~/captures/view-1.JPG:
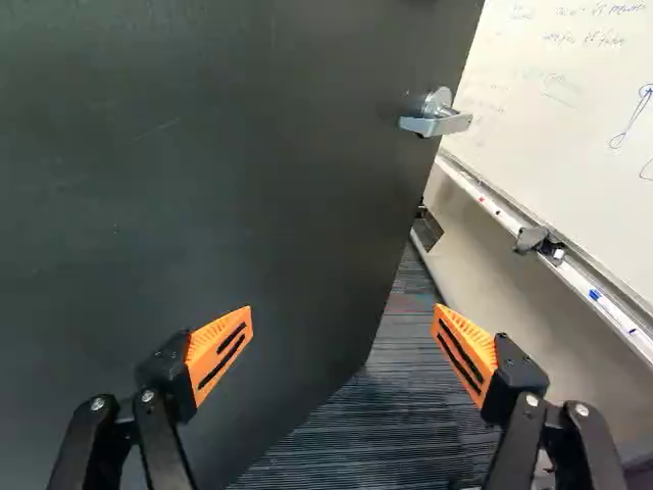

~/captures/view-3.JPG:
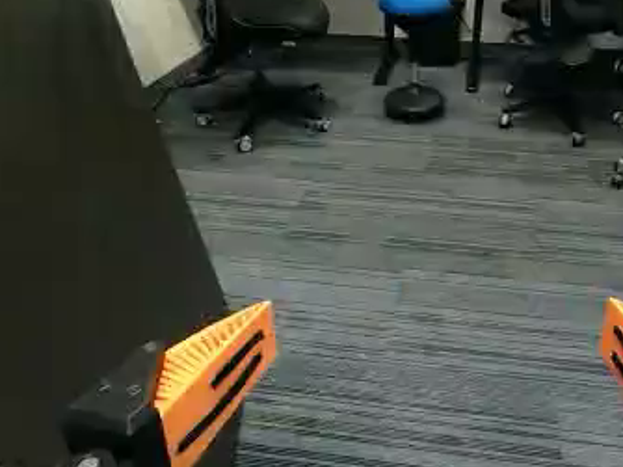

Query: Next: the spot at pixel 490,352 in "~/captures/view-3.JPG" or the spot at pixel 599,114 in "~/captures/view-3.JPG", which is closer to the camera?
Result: The spot at pixel 490,352 in "~/captures/view-3.JPG"
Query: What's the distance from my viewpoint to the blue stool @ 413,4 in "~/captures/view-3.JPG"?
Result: 1.795 metres
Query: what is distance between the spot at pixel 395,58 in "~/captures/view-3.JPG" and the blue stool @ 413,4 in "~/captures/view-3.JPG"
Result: 1.038 metres
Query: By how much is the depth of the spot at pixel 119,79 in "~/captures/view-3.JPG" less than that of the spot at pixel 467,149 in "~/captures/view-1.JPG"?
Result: 0.407 metres
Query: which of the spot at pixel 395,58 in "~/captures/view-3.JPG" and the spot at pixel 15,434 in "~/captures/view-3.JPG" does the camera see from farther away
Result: The spot at pixel 395,58 in "~/captures/view-3.JPG"
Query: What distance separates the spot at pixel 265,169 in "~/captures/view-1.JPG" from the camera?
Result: 0.307 metres
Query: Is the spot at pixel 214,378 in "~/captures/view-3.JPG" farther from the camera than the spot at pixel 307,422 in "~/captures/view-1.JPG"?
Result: Nope
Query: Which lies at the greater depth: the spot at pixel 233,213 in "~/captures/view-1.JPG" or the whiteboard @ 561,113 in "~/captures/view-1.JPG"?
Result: The whiteboard @ 561,113 in "~/captures/view-1.JPG"
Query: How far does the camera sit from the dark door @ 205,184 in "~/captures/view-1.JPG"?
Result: 0.269 metres
